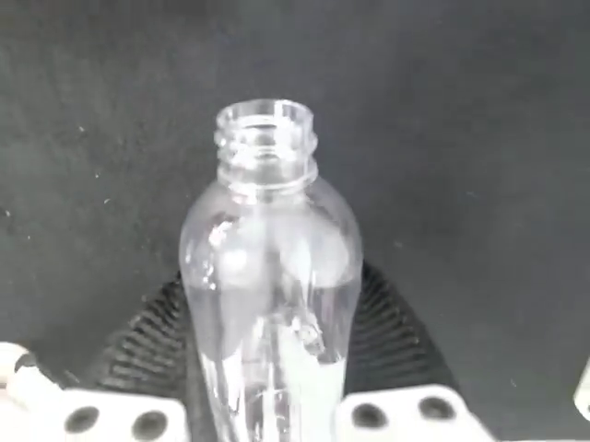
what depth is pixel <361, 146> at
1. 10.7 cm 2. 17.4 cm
2.
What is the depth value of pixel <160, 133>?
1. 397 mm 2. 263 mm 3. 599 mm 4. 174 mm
4.
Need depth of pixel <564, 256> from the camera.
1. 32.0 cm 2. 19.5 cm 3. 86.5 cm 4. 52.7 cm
2.
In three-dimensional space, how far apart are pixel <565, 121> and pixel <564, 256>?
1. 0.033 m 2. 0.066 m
2.
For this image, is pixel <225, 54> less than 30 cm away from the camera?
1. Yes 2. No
1.
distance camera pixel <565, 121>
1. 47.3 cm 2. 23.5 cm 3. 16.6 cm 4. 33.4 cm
3.
